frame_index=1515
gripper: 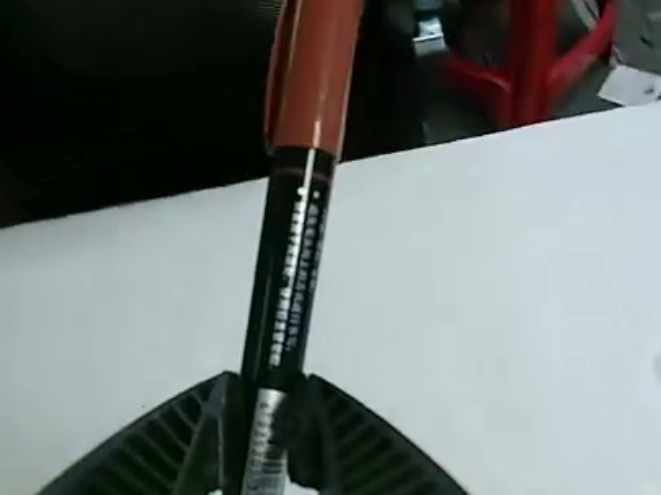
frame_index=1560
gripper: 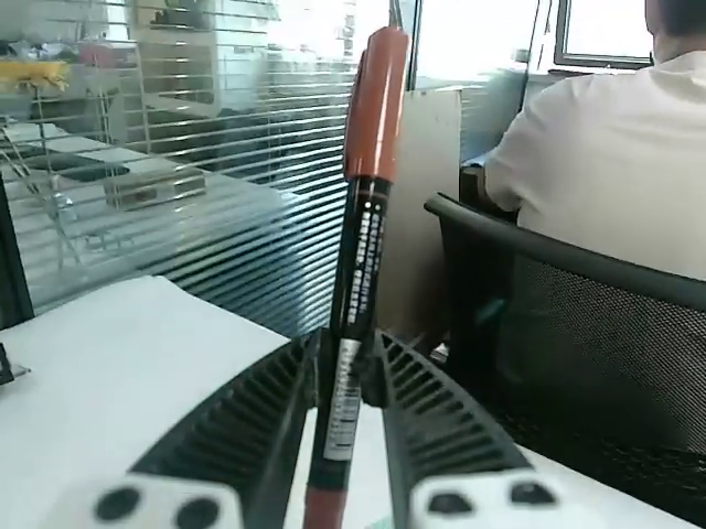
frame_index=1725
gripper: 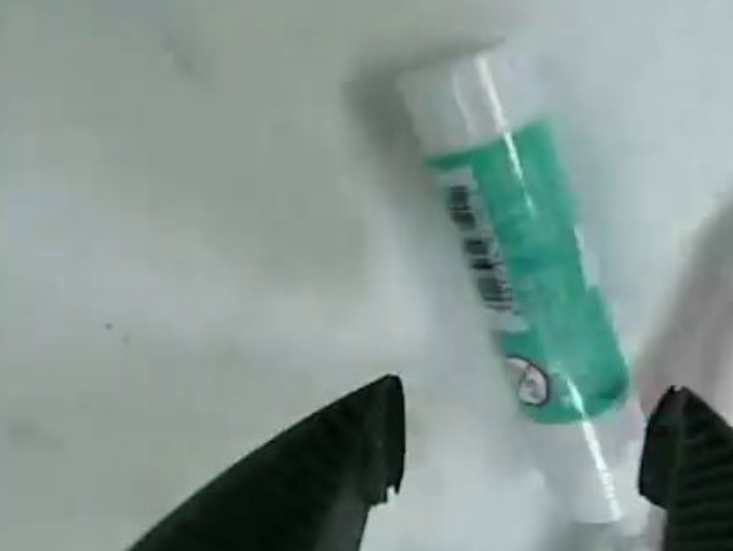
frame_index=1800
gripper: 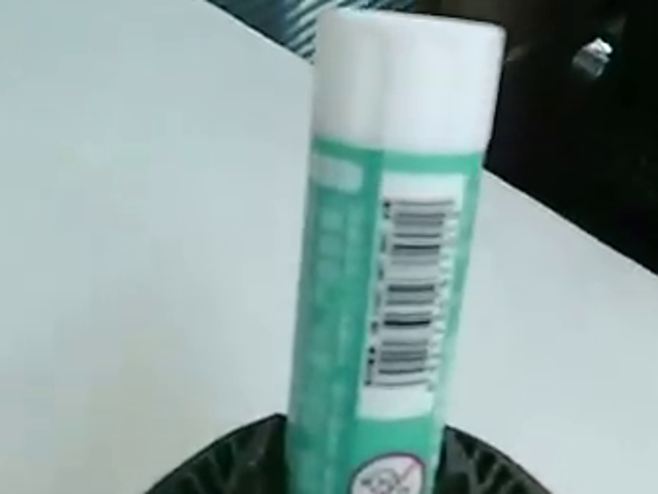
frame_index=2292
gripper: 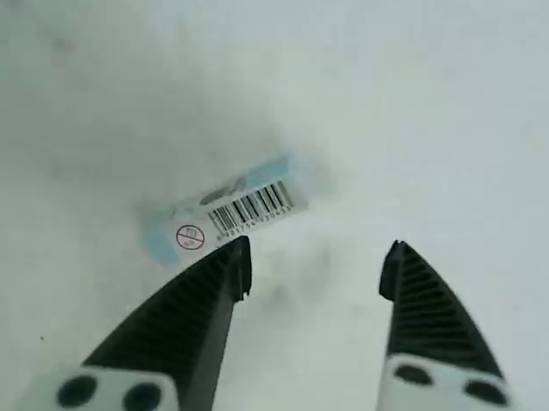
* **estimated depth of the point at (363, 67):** 14.9 centimeters
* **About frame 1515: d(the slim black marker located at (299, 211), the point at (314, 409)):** 3.8 centimeters
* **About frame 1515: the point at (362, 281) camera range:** 41.2 centimeters
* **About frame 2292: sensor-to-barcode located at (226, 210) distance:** 17.0 centimeters
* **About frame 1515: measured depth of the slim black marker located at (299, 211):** 13.9 centimeters
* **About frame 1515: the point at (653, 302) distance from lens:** 38.8 centimeters
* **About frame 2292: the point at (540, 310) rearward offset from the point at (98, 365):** 10.4 centimeters
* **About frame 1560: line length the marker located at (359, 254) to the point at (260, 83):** 83.8 centimeters
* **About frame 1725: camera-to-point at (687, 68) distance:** 13.6 centimeters
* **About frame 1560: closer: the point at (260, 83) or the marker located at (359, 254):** the marker located at (359, 254)
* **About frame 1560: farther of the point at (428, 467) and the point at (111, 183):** the point at (111, 183)
